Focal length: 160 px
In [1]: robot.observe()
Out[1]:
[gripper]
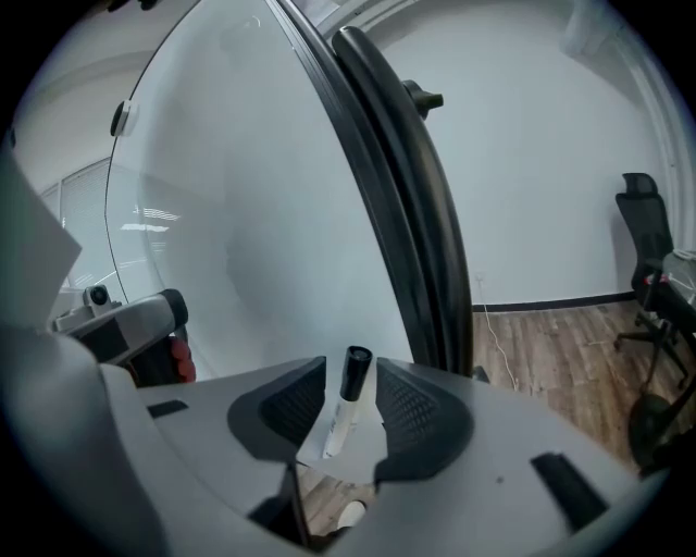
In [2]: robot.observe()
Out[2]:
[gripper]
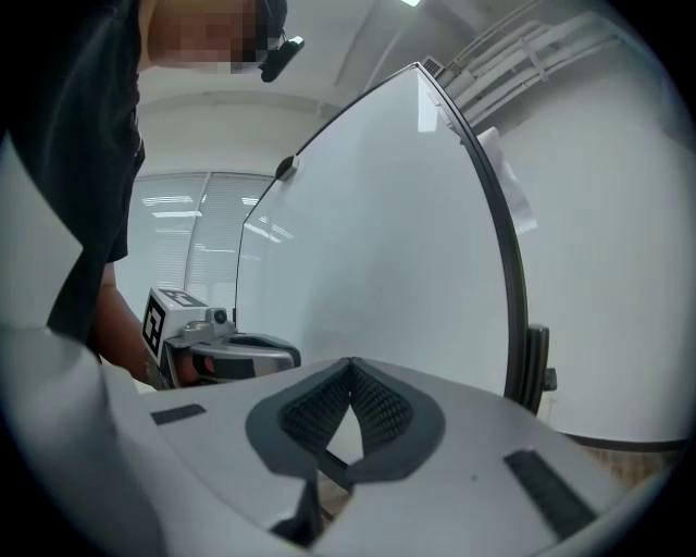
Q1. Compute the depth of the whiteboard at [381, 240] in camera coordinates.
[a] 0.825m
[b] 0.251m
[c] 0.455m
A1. b

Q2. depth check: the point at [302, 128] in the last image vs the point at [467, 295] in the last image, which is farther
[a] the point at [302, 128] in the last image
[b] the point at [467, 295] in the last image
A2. a

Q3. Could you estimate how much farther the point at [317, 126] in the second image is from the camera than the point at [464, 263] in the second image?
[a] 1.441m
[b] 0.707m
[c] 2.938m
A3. a

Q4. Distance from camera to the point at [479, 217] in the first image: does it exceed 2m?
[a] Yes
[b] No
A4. b

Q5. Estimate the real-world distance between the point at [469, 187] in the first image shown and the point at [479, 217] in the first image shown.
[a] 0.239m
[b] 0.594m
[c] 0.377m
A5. a

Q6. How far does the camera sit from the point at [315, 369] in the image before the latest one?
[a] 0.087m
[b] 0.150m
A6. a

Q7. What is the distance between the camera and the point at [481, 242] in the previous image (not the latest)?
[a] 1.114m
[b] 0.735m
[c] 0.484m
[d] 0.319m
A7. a

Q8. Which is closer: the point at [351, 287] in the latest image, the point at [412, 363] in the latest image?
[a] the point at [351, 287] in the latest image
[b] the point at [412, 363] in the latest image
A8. b

